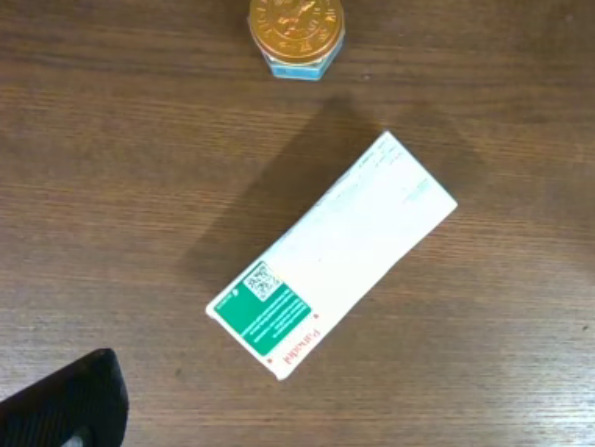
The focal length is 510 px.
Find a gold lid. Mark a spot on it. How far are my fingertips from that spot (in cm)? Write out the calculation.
Where the fingertips would meet: at (370, 375), depth ≈ 9.5 cm
Gold lid: at (295, 16), depth ≈ 21.4 cm
Ahead = object depth - fingertip depth = 21.4 - 9.5 = 11.9 cm
Right of the fingertips ≈ -3.3 cm
Down from the fingertips ≈ -10.9 cm
Distance = sqrt(ahead^2 + right^2 + down^2) = sqrt(11.9^2 + (-3.3)^2 + (-10.9)^2) = 16.5 cm
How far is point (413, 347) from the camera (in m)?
0.277
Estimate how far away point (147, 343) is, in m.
0.261
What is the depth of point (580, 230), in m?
0.286
